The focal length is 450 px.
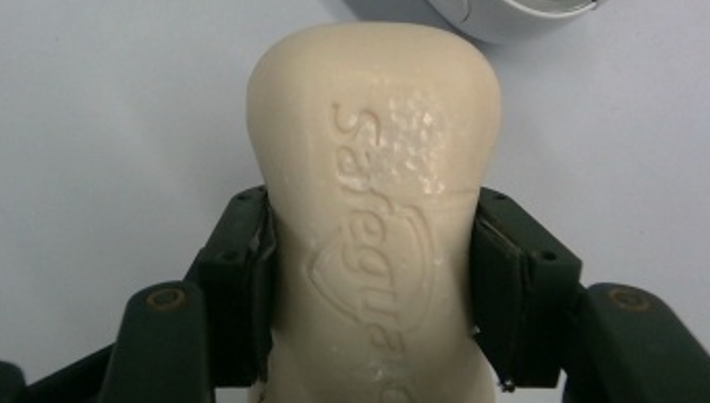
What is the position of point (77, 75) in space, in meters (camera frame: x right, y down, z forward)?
(-0.114, -0.052, 0.177)

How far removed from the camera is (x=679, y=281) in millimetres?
206

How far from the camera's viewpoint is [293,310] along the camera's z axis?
0.084m

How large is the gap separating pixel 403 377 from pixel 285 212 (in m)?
0.037

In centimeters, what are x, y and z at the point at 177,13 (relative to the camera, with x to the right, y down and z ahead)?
(-7.6, -8.0, 18.6)

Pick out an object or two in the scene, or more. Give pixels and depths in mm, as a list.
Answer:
- cream soap bar (372, 248): 81 mm

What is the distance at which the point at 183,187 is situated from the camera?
0.586 ft

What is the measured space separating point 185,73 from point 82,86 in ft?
0.138

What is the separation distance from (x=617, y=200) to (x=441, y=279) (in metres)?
0.159

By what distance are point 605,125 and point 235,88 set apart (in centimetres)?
16.6

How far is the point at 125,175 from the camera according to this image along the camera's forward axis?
0.176m

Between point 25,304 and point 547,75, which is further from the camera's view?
point 547,75

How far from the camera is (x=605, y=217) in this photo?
20.5cm

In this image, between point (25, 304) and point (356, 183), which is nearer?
point (356, 183)

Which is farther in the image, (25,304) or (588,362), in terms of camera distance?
(25,304)

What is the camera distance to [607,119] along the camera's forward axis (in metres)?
0.211

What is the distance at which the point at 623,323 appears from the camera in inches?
2.55

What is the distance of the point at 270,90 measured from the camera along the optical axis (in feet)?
0.273
